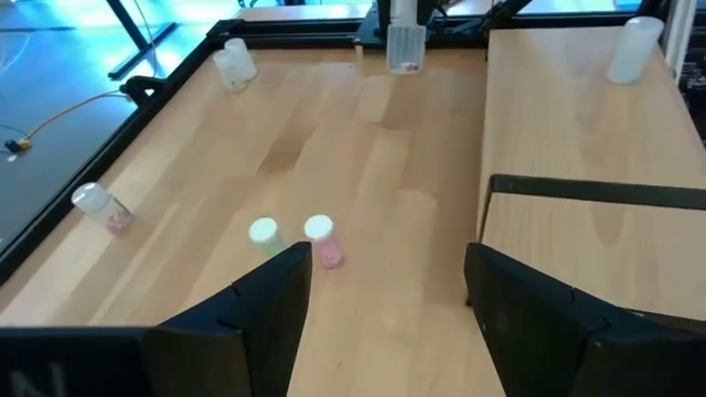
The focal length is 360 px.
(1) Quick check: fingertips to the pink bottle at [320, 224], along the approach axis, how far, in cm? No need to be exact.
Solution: ~20 cm
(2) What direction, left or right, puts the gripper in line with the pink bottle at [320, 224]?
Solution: left
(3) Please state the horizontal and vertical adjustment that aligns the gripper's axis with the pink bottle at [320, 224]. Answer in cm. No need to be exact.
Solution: left 4 cm; down 8 cm
